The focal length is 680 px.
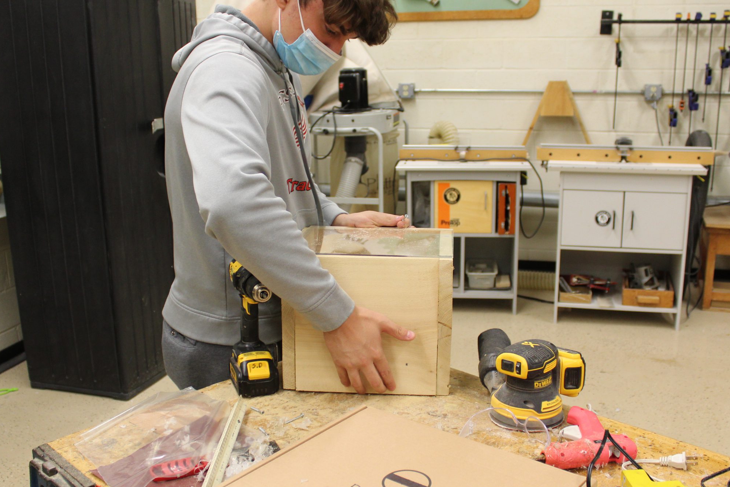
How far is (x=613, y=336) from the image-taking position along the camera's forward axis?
10.8ft

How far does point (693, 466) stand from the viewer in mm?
955

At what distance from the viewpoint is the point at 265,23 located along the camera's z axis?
1217 mm

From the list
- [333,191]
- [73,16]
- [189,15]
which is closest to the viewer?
[73,16]

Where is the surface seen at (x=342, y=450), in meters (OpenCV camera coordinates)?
(-0.03, 0.28, 0.89)

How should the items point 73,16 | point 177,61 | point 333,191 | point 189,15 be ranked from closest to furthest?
point 177,61 → point 73,16 → point 189,15 → point 333,191

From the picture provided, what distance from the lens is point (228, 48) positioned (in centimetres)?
111

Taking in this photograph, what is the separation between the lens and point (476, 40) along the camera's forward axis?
3942 millimetres

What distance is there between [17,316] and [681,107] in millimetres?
3574

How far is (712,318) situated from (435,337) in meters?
2.86

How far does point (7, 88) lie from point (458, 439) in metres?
2.32

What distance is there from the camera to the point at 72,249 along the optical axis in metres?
2.57

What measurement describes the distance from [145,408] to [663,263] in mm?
3387

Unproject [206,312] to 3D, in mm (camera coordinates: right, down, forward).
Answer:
(-292, 128, 1243)

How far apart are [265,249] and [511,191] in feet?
8.54

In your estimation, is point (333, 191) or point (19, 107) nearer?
point (19, 107)

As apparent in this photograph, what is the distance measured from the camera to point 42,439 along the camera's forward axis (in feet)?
7.74

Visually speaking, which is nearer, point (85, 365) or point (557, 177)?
point (85, 365)

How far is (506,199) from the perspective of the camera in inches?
135

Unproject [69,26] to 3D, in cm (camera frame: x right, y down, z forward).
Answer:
(-104, -77, 240)

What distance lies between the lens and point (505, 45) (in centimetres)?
392

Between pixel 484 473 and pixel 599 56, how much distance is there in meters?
3.48
